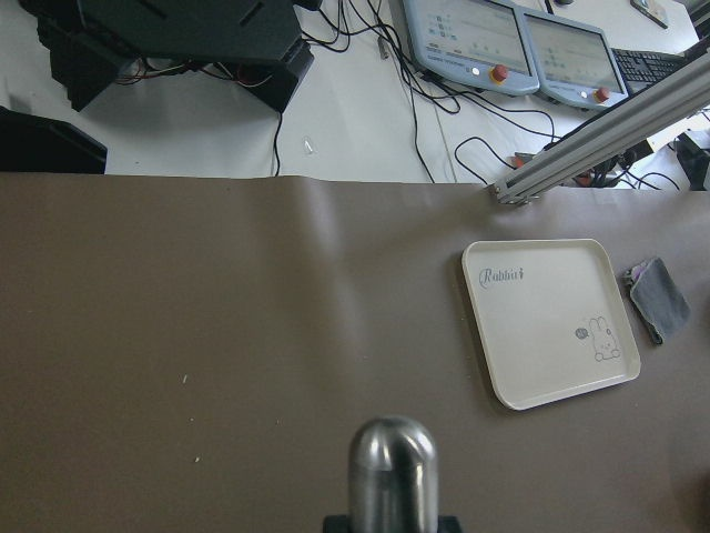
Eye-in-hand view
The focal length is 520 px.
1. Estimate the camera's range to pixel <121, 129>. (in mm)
Looks like 615 mm.
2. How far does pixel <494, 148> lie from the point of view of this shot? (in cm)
94.7 cm.
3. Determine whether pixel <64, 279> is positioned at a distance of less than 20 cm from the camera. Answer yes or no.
No.
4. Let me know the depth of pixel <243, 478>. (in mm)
The camera is 467 mm from pixel <243, 478>.
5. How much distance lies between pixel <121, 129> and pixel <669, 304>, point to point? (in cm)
Estimated: 88.1 cm.
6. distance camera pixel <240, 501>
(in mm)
Roughly 460 mm.
